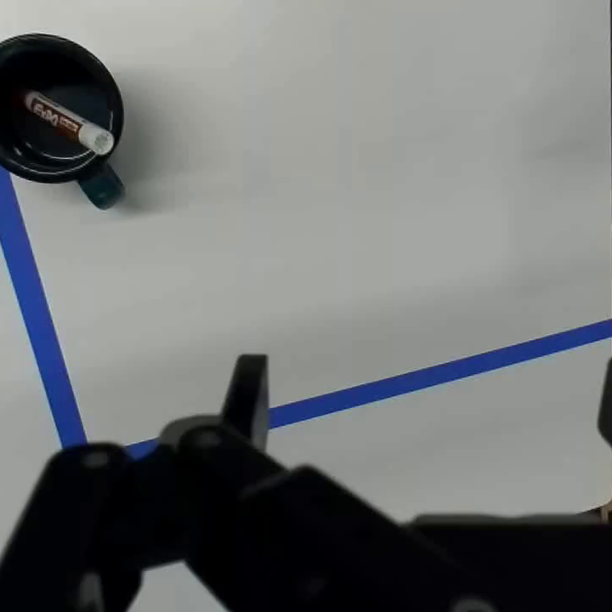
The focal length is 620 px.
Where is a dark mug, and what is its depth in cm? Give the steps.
Location: (36, 62)
Opposite edges: (29, 179), (82, 46)
Size in the image = √((82 - 29)² + (179 - 46)²) = 143 px
Real size ≈ 10.3 cm
Depth = focal length × real size / size in the image = 620 × 10.3 / 143 = 44.7 cm
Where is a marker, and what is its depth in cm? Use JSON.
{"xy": [70, 124], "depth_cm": 45.7}
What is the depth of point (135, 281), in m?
0.591
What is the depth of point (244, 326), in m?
0.631
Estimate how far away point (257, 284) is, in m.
0.622
